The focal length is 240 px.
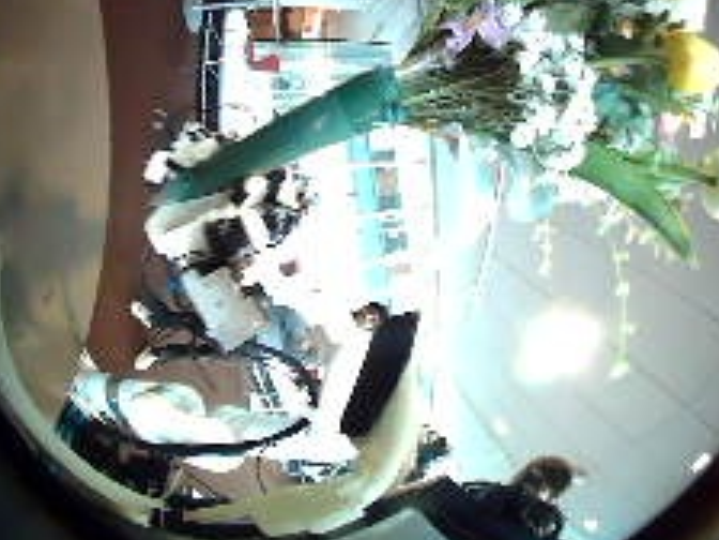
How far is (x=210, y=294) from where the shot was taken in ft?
0.582

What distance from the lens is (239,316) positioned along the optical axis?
0.629ft

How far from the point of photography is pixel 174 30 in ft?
4.006

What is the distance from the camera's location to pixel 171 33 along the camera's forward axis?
1.193 meters

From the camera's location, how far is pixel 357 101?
0.115m

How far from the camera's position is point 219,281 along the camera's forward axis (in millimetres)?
183

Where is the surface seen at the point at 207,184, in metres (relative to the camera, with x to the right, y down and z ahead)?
(-0.116, -0.054, 0.159)

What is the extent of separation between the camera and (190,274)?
16.7 centimetres

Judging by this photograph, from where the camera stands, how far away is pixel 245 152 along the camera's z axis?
139 millimetres

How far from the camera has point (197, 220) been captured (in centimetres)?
18.7
